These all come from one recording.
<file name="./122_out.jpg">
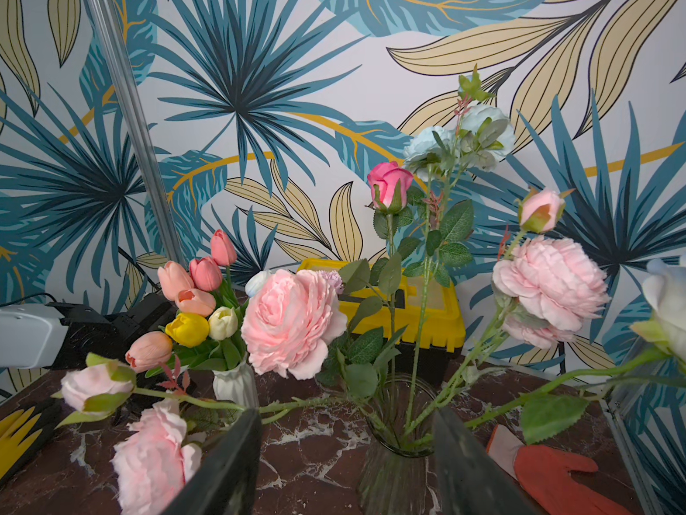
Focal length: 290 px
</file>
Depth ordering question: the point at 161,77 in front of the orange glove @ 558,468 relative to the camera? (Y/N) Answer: N
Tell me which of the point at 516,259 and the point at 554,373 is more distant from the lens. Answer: the point at 554,373
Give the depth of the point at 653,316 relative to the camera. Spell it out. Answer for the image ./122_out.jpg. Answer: seventeen centimetres
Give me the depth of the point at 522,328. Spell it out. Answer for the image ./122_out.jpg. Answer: twenty-nine centimetres
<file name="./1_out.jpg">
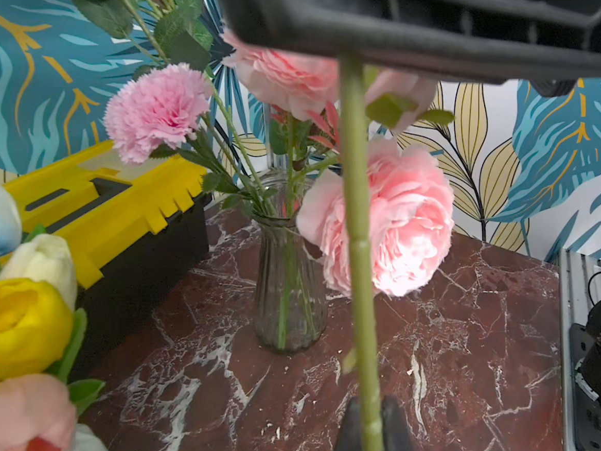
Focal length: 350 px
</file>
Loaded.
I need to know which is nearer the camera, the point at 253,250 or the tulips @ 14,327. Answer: the tulips @ 14,327
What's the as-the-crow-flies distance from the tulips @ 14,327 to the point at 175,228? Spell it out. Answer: forty-one centimetres
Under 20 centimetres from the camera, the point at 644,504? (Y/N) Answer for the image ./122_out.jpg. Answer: N
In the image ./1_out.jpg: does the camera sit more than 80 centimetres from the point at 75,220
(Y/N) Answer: N
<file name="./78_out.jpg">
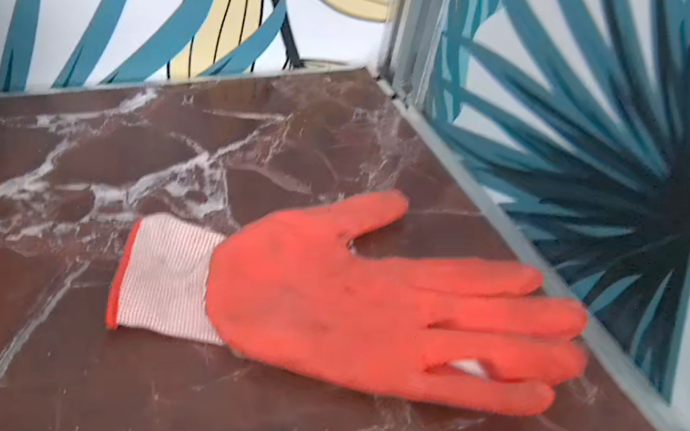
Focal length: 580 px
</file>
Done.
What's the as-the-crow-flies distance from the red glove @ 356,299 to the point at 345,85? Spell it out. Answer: twenty-two centimetres
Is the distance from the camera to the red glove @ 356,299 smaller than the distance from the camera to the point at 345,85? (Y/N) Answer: Y
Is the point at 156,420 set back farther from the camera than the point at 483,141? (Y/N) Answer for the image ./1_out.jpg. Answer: N
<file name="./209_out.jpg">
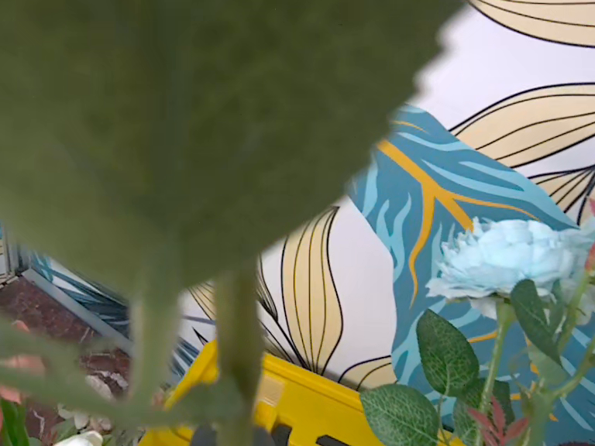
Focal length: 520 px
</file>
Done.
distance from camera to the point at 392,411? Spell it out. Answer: thirty centimetres
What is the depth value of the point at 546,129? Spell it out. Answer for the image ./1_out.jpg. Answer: fifty-seven centimetres
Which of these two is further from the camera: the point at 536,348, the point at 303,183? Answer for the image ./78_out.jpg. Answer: the point at 303,183
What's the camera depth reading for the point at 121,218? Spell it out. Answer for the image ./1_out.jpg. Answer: forty-seven centimetres
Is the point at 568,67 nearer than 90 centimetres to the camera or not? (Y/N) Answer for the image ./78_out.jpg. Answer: Y
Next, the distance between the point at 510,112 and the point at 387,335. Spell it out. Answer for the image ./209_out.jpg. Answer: twenty-six centimetres
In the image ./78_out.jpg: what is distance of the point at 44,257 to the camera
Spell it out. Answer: twenty-nine centimetres
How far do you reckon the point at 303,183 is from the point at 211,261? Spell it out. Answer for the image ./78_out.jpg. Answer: ten centimetres
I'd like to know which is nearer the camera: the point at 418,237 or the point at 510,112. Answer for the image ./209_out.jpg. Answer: the point at 510,112
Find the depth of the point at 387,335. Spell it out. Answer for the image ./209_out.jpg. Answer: sixty centimetres
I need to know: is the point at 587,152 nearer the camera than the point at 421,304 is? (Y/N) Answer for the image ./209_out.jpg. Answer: Y
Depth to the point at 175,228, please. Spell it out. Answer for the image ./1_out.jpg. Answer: fifty-six centimetres
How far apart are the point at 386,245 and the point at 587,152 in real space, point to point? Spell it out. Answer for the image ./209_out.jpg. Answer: twenty centimetres
